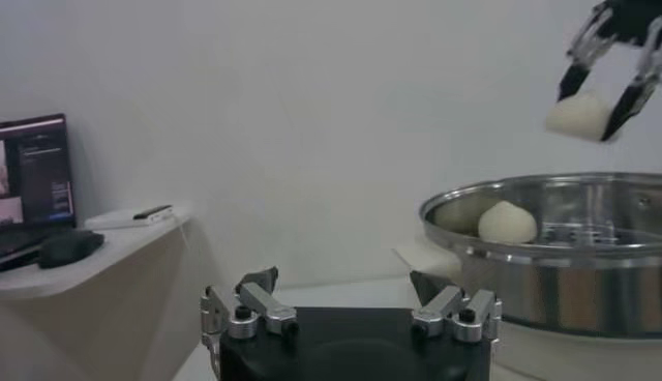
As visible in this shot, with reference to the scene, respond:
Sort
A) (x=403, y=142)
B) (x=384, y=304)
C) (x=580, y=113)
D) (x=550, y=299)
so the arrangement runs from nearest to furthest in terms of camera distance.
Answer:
1. (x=550, y=299)
2. (x=580, y=113)
3. (x=384, y=304)
4. (x=403, y=142)

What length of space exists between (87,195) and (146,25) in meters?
0.392

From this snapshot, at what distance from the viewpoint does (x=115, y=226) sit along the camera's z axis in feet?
2.137

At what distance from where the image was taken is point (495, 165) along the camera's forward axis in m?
0.680

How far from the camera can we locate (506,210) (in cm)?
46.1

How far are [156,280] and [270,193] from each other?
0.347 metres

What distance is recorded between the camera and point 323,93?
680 millimetres

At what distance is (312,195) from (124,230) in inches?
14.21

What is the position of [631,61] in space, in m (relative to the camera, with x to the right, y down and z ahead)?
(0.553, -0.241, 0.624)

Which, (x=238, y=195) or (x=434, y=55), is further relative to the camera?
(x=238, y=195)

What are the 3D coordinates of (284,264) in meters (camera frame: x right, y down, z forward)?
(-0.105, 0.160, 0.752)

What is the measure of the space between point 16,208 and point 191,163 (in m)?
0.380

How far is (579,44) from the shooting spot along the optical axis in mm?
361

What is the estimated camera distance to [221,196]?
0.734 metres

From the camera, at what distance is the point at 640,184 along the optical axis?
39.9 cm

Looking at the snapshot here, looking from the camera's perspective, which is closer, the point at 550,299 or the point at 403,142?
the point at 550,299

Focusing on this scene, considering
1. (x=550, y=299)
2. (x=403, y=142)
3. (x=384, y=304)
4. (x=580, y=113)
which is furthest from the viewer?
(x=403, y=142)

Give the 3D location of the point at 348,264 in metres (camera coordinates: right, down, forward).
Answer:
(0.033, 0.157, 0.741)

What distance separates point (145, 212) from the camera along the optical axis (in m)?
0.687

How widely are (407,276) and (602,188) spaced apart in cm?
39.4

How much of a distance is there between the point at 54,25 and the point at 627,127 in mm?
1166

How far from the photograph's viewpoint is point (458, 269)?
331 millimetres
